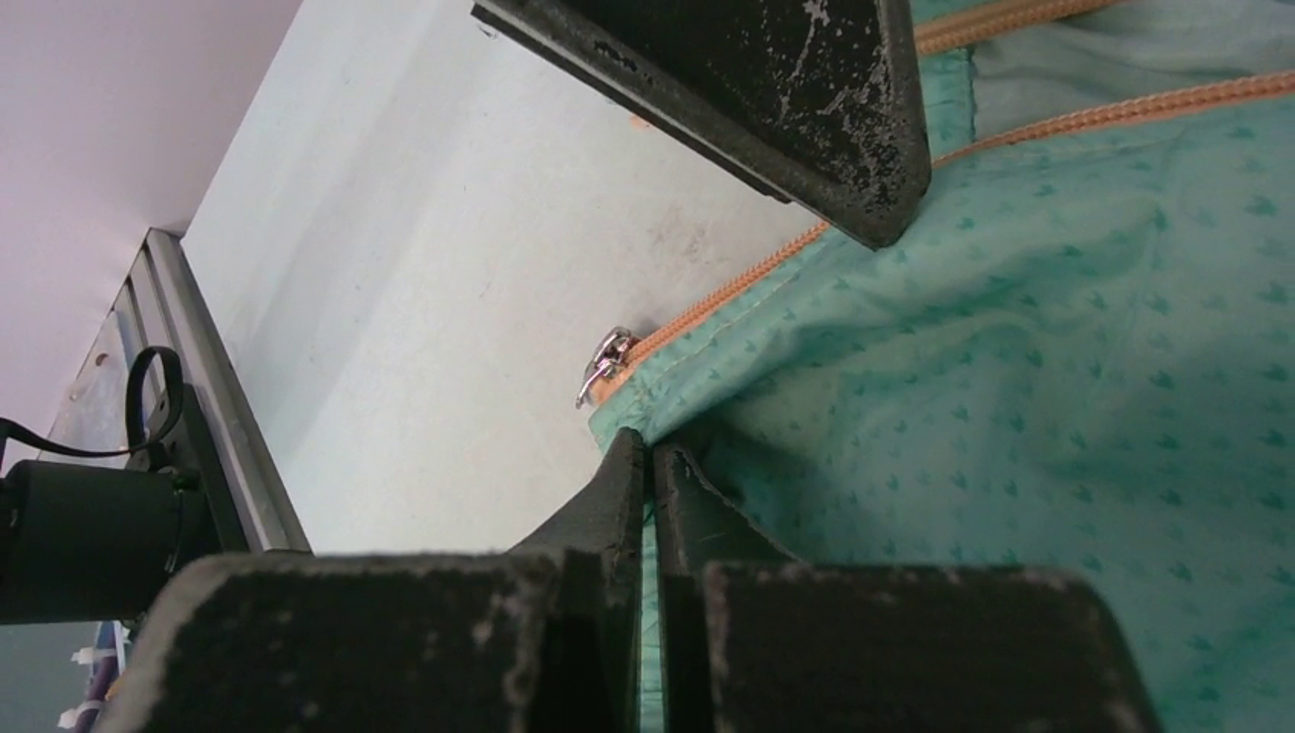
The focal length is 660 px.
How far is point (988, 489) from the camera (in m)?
0.113
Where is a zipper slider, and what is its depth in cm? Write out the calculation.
Pixel: (605, 365)
Opposite edges: (581, 405), (626, 329)
Apparent span = sqrt((626 - 581)**2 + (405 - 329)**2) = 88 px
Real span ~ 2.4 cm
Depth = focal length * real span / apparent span = 660 * 2.4 / 88 = 18.0 cm
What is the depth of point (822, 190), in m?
0.091
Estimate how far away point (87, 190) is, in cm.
45.7
